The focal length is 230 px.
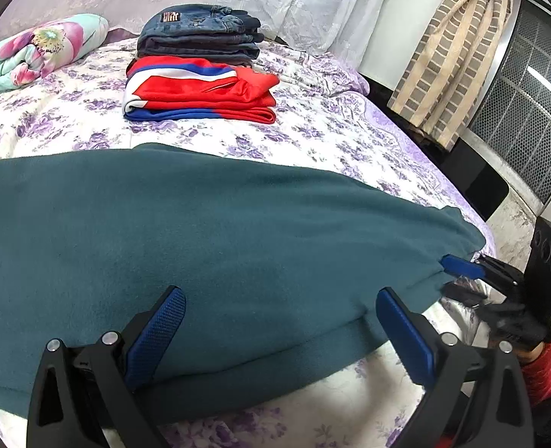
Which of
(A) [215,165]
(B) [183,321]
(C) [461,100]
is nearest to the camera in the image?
(B) [183,321]

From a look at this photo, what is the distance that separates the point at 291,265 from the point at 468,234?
332mm

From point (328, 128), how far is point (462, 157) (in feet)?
2.240

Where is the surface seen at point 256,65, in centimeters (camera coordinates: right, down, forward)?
(-5.6, -45.5, 55.9)

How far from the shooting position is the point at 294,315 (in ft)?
0.358

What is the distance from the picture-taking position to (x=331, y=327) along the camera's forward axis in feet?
0.364

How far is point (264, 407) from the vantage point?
77mm

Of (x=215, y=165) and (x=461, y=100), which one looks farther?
(x=461, y=100)

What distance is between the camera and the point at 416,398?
0.094 m

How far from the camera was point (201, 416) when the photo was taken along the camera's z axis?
6.5 cm

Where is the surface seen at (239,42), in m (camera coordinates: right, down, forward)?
(-0.070, -0.346, 0.344)

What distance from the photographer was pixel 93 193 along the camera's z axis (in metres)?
0.110

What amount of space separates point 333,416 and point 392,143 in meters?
0.704

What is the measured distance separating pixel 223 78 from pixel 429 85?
0.706 meters

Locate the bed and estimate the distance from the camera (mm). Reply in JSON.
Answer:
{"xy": [319, 135], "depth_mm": 361}

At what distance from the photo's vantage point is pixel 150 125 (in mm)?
210

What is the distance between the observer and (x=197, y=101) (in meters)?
0.242

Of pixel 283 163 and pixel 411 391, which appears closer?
pixel 411 391
